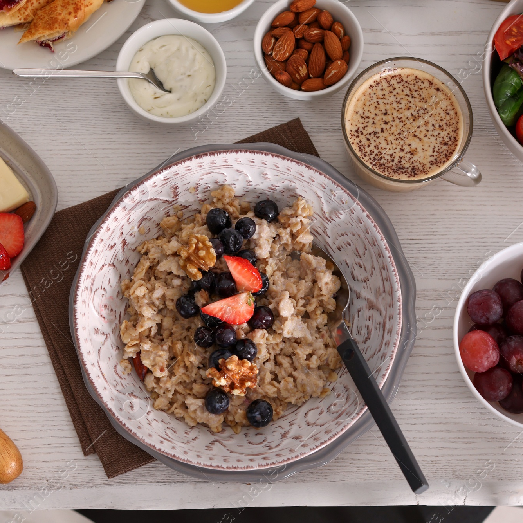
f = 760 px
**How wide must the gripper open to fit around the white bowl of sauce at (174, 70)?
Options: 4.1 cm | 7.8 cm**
7.8 cm

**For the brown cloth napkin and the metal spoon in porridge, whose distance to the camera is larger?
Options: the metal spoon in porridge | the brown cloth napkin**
the brown cloth napkin

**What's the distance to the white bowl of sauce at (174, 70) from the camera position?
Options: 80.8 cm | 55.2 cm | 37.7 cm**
55.2 cm

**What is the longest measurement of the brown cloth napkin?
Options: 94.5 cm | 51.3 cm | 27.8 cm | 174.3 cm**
27.8 cm

